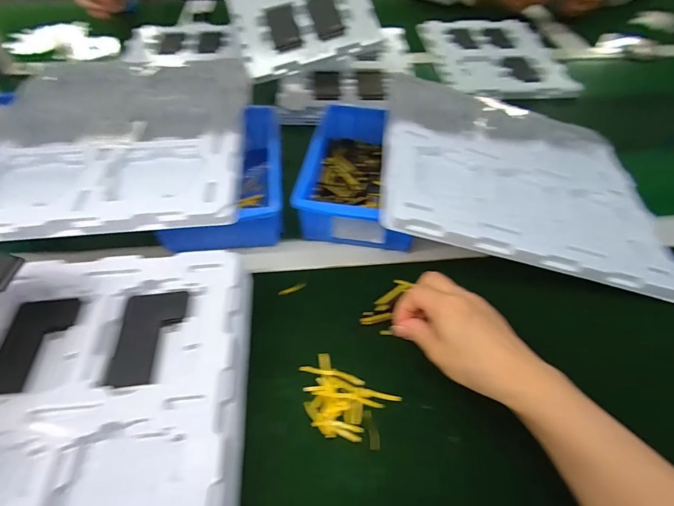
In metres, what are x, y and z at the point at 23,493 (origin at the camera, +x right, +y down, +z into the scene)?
(-0.198, 0.152, 0.226)

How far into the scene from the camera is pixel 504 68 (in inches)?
26.98

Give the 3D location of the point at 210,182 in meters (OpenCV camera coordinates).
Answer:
(-0.126, -0.069, 0.359)

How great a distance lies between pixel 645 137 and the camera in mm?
1197

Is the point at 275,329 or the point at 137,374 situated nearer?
the point at 137,374

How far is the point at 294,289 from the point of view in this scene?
0.378m

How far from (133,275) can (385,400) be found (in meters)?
0.250

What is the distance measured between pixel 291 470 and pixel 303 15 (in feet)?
2.124

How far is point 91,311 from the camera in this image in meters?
0.308

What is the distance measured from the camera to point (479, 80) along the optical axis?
65.4cm

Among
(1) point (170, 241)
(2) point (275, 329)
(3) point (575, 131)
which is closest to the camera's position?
(2) point (275, 329)

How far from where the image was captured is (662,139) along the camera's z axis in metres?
1.139

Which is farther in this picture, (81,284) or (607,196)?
(607,196)

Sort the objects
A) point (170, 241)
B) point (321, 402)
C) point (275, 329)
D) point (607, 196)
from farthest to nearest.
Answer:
point (607, 196) > point (170, 241) > point (275, 329) > point (321, 402)

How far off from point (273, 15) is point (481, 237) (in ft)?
1.709

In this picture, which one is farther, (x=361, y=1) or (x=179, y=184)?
(x=361, y=1)

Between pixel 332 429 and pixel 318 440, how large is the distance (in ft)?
0.046

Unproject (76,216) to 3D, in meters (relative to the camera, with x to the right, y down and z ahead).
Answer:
(-0.241, -0.034, 0.333)

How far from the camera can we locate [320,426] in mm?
294

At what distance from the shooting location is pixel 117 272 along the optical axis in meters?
0.329

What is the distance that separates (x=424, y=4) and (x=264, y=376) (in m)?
0.952

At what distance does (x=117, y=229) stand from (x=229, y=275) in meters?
0.113

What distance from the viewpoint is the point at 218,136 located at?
0.411 metres
